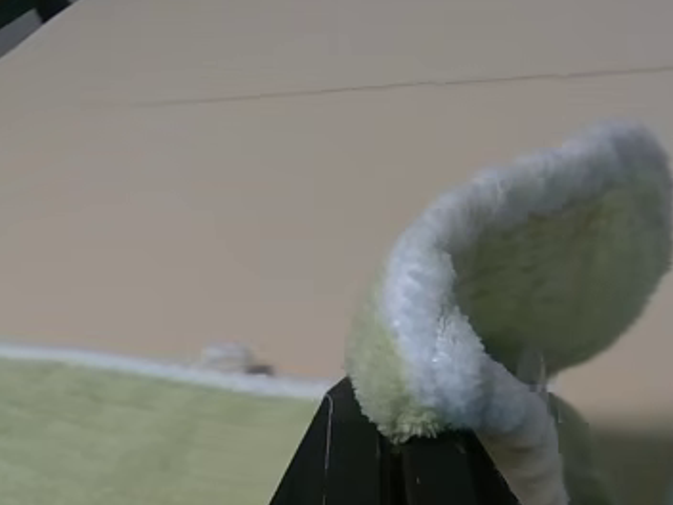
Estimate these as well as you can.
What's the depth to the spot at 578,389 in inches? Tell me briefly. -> About 9.9 inches.
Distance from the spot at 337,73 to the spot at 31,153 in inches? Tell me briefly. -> ~9.6 inches
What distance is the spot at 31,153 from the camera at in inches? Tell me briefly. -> That's 22.6 inches.
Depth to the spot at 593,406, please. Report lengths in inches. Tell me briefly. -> Roughly 9.6 inches from the viewpoint.
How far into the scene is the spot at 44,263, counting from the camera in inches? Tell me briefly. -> Close to 16.7 inches.
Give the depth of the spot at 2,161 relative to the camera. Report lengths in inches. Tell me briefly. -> Depth: 22.9 inches.
